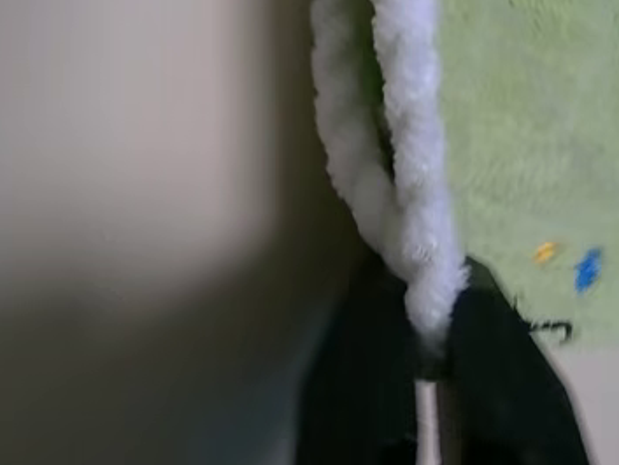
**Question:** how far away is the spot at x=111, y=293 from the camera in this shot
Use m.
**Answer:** 0.101

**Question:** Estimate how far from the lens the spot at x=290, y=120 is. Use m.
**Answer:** 0.124

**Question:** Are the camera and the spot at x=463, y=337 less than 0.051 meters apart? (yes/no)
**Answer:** no

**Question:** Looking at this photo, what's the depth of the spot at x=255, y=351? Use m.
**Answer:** 0.122

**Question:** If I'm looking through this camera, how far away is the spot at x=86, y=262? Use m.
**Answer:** 0.099

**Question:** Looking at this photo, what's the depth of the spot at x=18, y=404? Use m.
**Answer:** 0.093

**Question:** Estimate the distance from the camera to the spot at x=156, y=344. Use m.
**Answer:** 0.107

